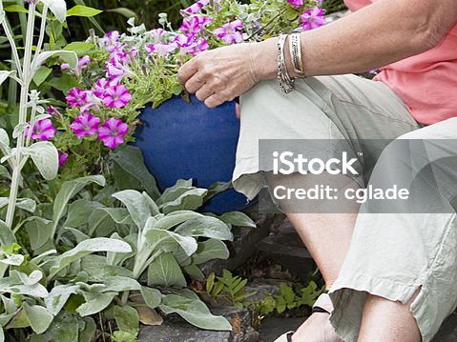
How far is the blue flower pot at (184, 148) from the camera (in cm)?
210.2
